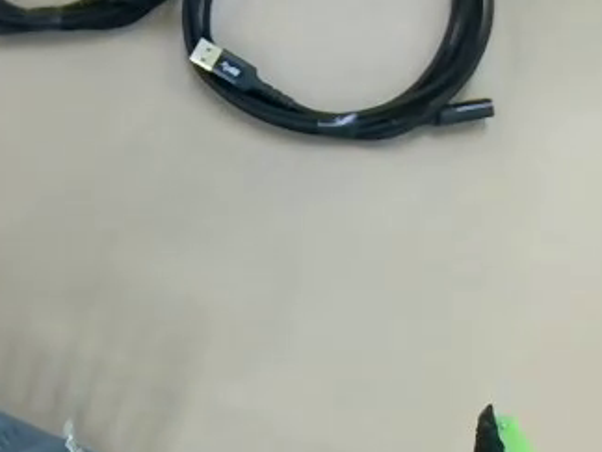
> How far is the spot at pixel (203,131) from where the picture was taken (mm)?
About 358 mm.
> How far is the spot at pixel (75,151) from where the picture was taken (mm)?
About 357 mm.
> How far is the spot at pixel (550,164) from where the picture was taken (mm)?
About 357 mm.
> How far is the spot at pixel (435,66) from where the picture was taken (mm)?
About 352 mm.
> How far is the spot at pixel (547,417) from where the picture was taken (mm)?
About 345 mm.
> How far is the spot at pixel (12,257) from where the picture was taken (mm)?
About 352 mm.
